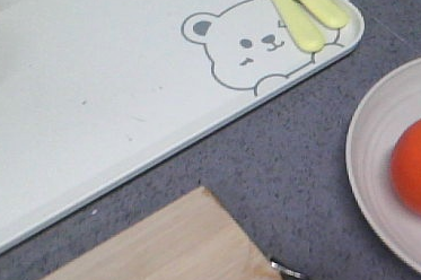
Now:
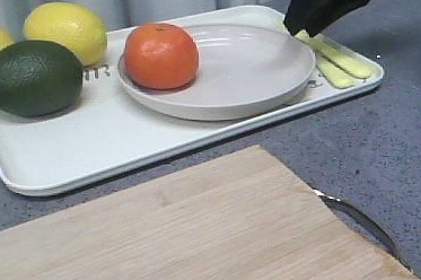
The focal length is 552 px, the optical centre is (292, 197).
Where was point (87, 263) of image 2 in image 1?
out of view
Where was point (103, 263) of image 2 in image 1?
out of view
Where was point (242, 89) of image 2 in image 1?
[178, 57]
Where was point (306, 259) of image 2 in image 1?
out of view
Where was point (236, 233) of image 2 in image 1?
out of view
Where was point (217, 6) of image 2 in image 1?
out of view
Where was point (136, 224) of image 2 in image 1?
out of view
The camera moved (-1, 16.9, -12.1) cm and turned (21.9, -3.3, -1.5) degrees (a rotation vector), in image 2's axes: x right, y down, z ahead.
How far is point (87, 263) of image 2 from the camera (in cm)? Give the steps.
Match in image 1: out of view, so can't triangulate
Depth ≈ 34.6 cm
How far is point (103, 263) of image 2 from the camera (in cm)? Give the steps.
Match in image 1: out of view, so can't triangulate
Depth ≈ 34.7 cm
